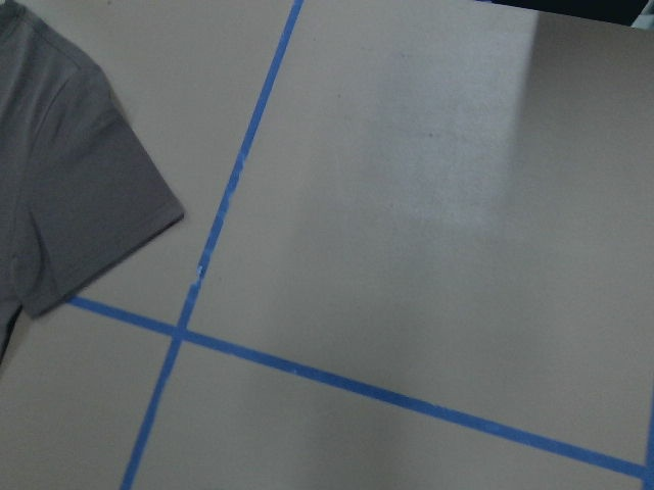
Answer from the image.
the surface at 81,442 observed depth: 41 cm
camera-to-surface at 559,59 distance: 46 cm
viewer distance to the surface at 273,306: 43 cm
